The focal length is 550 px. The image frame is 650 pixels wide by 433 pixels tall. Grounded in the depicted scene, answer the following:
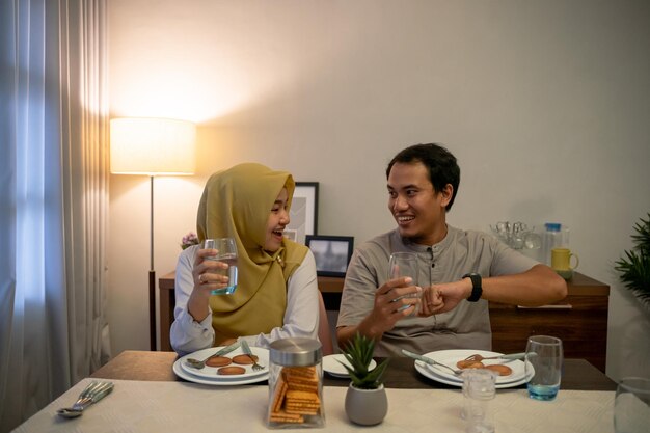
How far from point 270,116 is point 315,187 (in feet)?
1.71

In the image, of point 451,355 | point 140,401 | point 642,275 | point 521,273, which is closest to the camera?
point 140,401

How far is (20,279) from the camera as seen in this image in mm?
2445

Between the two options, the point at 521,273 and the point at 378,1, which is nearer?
the point at 521,273

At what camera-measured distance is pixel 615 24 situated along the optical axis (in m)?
3.25

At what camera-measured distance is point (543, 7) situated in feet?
10.7

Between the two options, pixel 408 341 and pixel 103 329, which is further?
pixel 103 329

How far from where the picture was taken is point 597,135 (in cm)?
328

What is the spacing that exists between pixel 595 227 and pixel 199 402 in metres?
2.83

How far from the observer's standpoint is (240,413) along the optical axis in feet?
3.89

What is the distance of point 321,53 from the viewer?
335 centimetres

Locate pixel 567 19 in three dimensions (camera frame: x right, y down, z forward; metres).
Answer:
(1.43, -1.17, 3.26)

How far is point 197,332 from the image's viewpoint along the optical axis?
1625mm

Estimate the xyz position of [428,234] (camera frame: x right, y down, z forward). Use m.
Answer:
(0.39, 0.07, 2.07)

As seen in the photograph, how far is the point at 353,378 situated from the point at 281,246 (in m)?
0.96

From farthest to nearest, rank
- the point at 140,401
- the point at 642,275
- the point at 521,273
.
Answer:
the point at 642,275 → the point at 521,273 → the point at 140,401

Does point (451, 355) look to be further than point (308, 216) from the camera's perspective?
No

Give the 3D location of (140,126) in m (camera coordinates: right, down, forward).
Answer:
(-1.01, -0.50, 3.02)

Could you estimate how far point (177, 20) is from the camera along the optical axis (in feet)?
11.1

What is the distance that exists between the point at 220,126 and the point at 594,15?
2331mm

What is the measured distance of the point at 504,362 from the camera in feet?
4.75

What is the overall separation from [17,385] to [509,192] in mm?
2760

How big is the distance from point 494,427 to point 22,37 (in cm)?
248
